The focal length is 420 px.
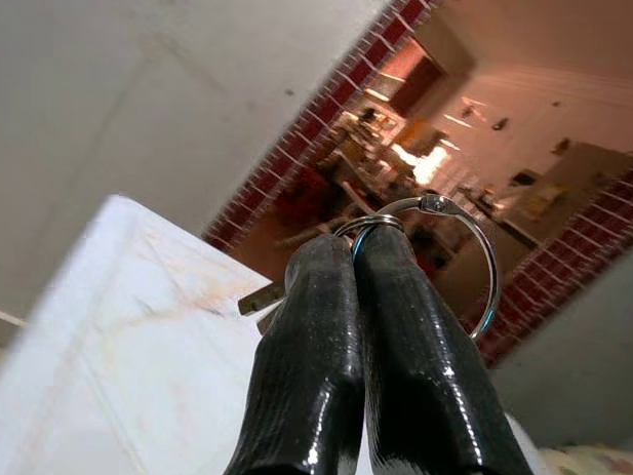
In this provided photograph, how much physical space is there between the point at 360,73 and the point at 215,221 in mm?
459

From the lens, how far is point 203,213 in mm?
964

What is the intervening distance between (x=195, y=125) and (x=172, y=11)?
8.76 inches

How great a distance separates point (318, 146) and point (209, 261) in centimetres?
55.0

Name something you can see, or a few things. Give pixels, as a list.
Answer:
- key blade (261, 295)
- ring (453, 254)

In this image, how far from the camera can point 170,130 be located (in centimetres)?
88.5

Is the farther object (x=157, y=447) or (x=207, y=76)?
(x=207, y=76)

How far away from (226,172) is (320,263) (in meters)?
0.898

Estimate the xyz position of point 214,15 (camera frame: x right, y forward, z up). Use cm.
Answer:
(-20.5, 83.1, 44.7)

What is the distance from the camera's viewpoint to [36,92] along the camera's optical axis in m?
0.825

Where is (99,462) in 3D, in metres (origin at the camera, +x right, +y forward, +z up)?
(-0.108, 0.206, -0.112)

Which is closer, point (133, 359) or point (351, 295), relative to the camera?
point (351, 295)

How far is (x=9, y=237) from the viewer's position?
2.939ft

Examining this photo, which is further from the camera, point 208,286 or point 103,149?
point 103,149

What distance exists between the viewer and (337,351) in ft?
0.197

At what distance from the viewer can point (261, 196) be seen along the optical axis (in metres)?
0.947

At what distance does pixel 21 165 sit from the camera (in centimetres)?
85.4

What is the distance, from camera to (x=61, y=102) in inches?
32.88
